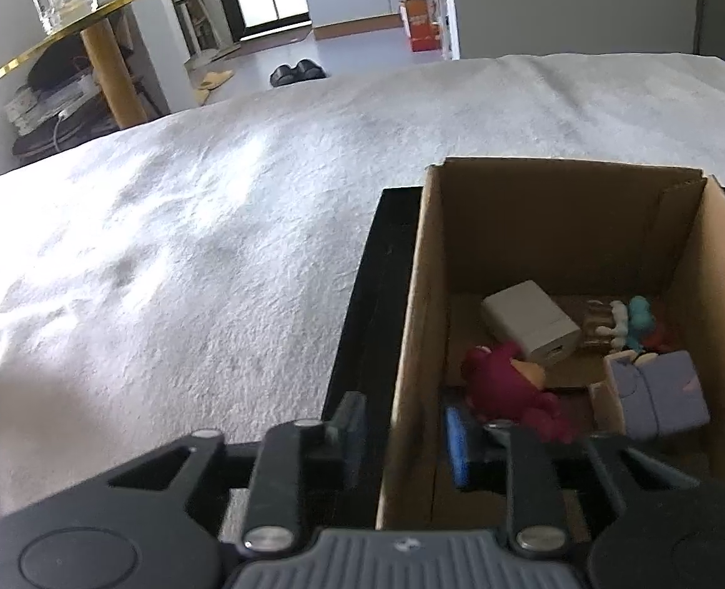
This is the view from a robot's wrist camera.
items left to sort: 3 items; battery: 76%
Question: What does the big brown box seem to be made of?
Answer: cardboard

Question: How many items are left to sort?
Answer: 3 items

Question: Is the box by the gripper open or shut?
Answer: open

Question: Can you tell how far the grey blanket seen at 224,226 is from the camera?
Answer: I'd say 412 mm.

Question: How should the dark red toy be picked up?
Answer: Grip it gently around its body and lift it straight up so it clears the sides.

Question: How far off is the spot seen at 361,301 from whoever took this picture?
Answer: It's 270 mm away.

